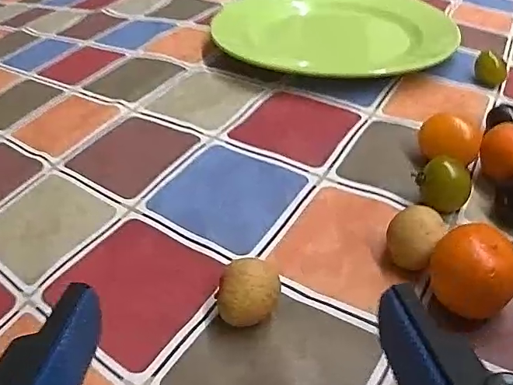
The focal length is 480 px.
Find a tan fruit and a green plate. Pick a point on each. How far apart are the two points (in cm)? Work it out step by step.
Tan fruit: pixel (249, 292), depth ≈ 17.9 cm
Green plate: pixel (334, 31), depth ≈ 41.8 cm
Offset in the image plane ≈ 19.0 cm
Depth offset = 41.8 − 17.9 = 23.9 cm
Straight-line distance = √(offset in the image plane² + depth offset²) = √(19.0² + 23.9²) = 30.5 cm
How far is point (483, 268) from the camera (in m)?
0.162
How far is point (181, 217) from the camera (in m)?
0.245
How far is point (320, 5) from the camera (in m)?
0.465
